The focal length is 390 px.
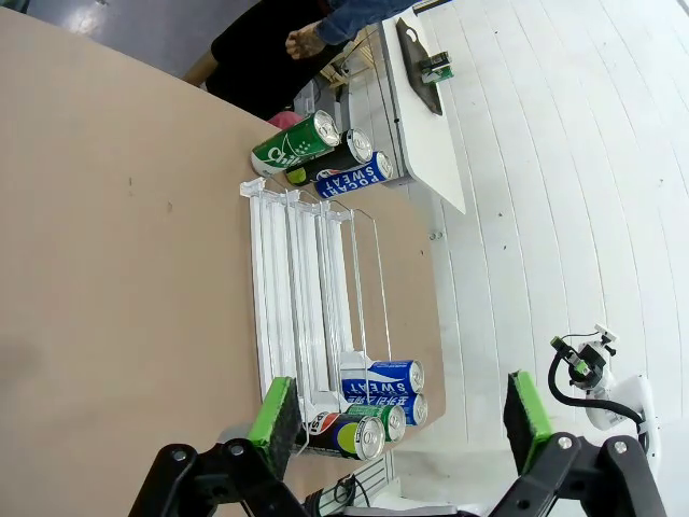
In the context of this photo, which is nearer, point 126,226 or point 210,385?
point 126,226

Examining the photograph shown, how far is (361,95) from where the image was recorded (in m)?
2.48

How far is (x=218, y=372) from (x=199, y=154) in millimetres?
279

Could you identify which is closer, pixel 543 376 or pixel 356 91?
pixel 543 376

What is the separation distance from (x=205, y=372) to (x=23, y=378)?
0.708ft

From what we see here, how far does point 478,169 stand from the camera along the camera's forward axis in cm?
201.2

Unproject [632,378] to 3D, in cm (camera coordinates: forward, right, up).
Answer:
(71.0, 67.7, -27.0)

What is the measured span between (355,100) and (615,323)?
2086mm

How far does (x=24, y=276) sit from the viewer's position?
0.899 ft

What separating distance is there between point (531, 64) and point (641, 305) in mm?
1461

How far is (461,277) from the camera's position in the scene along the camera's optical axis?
6.573 ft

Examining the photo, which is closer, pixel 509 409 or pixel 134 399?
pixel 509 409

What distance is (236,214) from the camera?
1.688ft

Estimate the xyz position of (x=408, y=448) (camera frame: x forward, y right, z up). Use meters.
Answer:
(2.013, 0.366, -1.043)

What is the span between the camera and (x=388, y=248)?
0.87 meters

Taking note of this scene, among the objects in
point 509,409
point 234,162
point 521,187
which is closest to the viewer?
point 509,409

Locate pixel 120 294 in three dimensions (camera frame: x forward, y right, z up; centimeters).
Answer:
(35.9, -23.1, -3.3)

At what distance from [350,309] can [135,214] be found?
1.384 ft

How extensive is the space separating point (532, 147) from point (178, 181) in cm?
193.5

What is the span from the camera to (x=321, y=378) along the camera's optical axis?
59.1 centimetres

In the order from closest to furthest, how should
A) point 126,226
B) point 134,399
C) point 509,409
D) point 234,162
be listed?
point 509,409, point 134,399, point 126,226, point 234,162

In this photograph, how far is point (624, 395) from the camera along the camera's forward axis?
700mm

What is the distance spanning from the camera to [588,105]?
1.71 m
